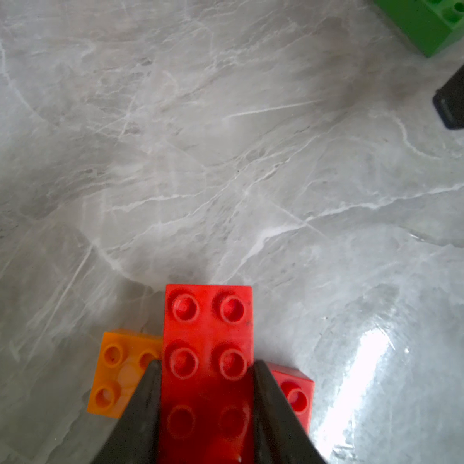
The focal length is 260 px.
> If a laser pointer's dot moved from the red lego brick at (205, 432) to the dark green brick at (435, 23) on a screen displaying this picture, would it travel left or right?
Right
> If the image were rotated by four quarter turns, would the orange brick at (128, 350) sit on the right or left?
Left
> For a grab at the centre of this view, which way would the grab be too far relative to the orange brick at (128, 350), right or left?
Right
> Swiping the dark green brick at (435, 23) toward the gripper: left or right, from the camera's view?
Left
